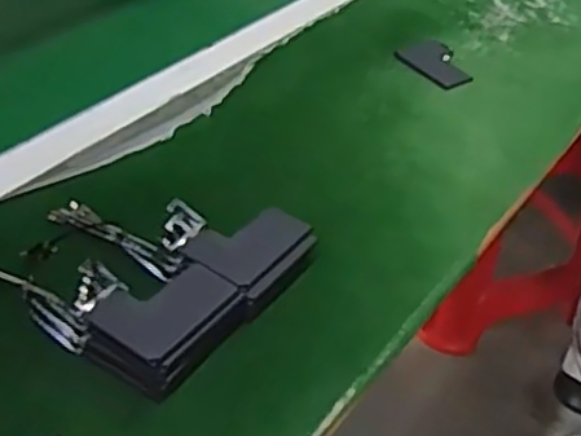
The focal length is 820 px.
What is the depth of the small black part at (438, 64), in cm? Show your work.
Endpoints: (410, 44), (469, 82)
True size ≈ 7.1 cm
Size in pixels = √((469 − 410)² + (82 − 44)²) = 70 px
Distance from the camera = focal length × true size / size in pixels = 820 × 7.1 / 70 = 83.2 cm
